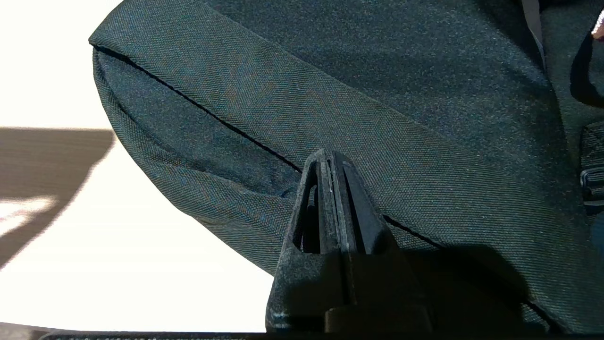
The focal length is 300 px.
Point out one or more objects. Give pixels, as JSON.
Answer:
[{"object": "dark bag", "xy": [377, 95]}]

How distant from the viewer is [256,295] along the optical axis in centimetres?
19.1

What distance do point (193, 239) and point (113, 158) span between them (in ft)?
0.379

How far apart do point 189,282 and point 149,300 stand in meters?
0.026

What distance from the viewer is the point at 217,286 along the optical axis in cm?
19.3

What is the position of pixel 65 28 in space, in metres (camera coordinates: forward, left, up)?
(0.381, 0.301, 0.180)

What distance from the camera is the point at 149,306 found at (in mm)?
188

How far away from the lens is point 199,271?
200mm

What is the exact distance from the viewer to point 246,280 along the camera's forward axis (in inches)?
7.71

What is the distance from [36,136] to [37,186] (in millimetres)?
62

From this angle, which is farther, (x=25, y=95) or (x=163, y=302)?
(x=25, y=95)

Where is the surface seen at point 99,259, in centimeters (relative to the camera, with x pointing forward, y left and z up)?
(20.7, 13.9, -6.0)

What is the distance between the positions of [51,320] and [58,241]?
54 mm

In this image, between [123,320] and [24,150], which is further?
[24,150]

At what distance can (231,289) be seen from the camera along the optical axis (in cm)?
19.3

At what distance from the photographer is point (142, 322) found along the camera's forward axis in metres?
0.183

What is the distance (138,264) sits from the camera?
8.01 inches
